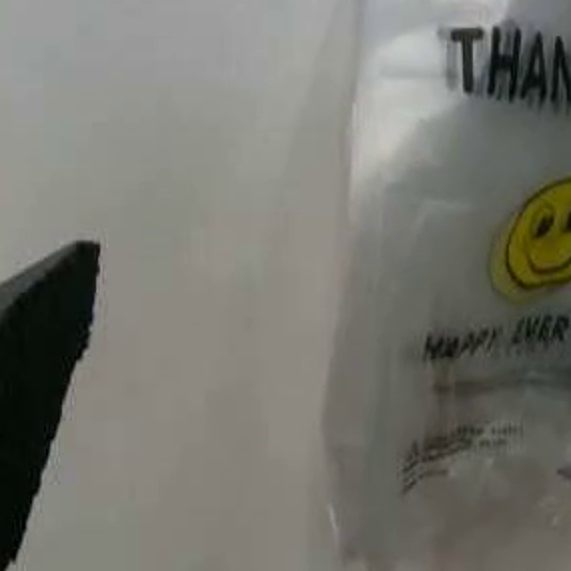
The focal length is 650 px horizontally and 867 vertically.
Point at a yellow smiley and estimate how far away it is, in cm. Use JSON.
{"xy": [555, 233], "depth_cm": 43.6}
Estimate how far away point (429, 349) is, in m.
0.408
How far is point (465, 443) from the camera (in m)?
0.459
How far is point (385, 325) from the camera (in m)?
0.382
